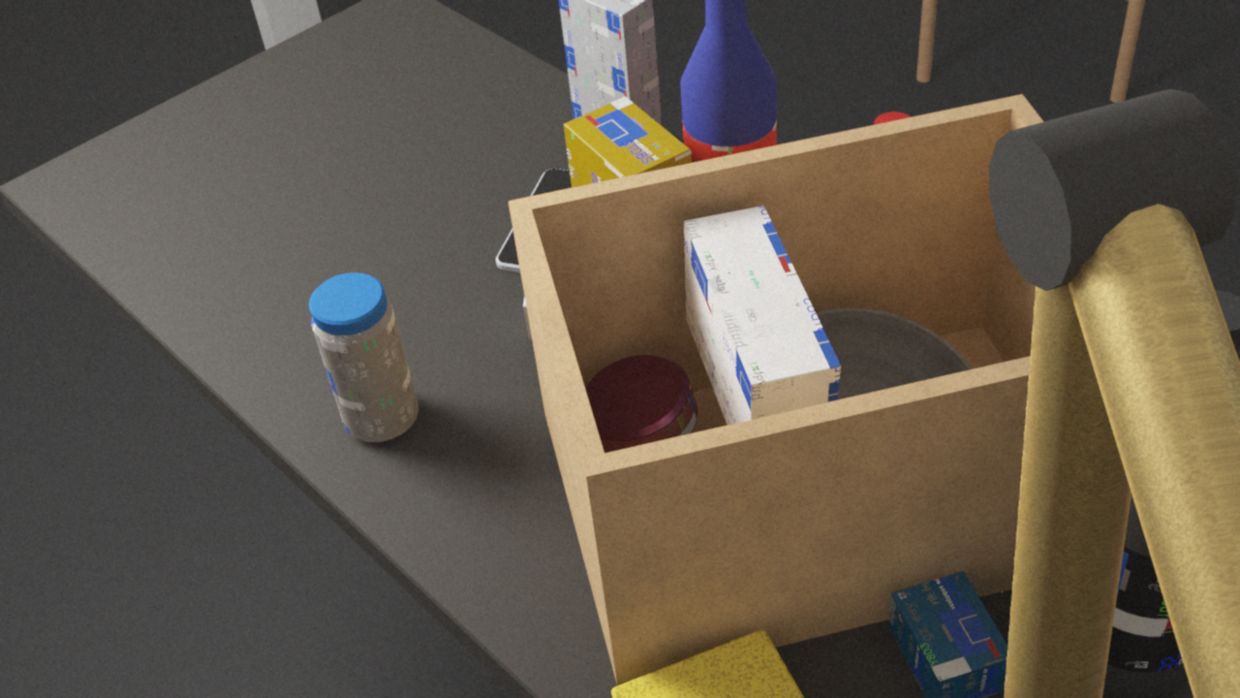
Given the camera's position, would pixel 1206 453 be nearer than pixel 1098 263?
Yes

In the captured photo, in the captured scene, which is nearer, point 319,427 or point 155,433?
point 319,427

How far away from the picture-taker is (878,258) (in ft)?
3.582

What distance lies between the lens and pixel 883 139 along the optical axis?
1.012 metres

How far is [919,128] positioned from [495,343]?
404 millimetres

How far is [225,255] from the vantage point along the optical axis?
1.321 meters

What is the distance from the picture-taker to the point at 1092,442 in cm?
56.7

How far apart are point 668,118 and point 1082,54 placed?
0.864m

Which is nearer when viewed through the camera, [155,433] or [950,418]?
[950,418]

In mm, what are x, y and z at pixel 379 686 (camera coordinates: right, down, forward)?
(-337, 472, 1991)

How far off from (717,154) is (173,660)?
130.9 cm

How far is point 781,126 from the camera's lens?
283.6 cm

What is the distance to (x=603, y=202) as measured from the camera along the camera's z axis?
0.993 meters

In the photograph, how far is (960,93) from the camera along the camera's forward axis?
112.83 inches

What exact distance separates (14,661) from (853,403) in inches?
65.30

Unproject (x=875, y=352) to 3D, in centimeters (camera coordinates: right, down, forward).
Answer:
(19.5, 0.3, 108.6)

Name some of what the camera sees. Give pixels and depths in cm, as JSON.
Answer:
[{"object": "jar", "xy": [363, 357], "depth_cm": 106.6}, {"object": "can", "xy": [641, 401], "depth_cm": 104.0}]

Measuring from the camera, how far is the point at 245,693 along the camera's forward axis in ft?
6.564
